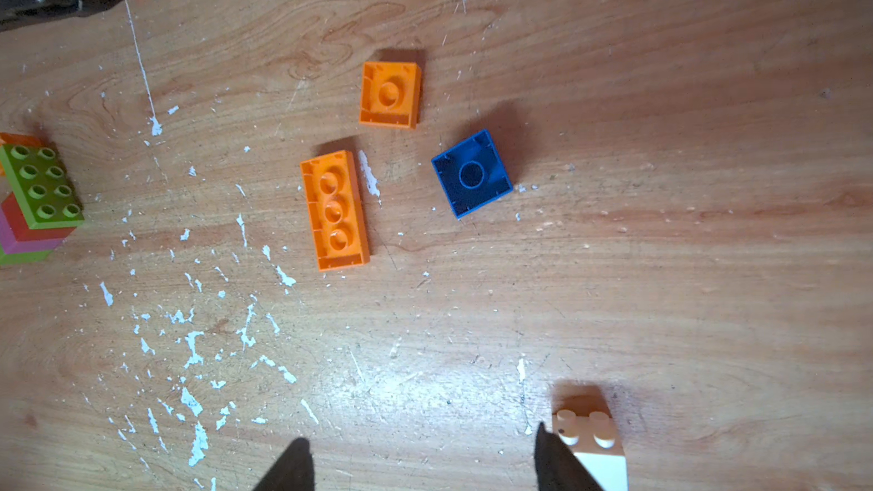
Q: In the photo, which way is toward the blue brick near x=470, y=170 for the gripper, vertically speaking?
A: Up.
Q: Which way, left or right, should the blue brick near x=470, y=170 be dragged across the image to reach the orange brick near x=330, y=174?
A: Left.
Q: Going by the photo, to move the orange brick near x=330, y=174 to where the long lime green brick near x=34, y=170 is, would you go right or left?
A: Left.
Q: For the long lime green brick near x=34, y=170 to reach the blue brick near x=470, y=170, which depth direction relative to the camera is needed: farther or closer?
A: Closer.
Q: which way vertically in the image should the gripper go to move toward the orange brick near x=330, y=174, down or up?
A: Up.
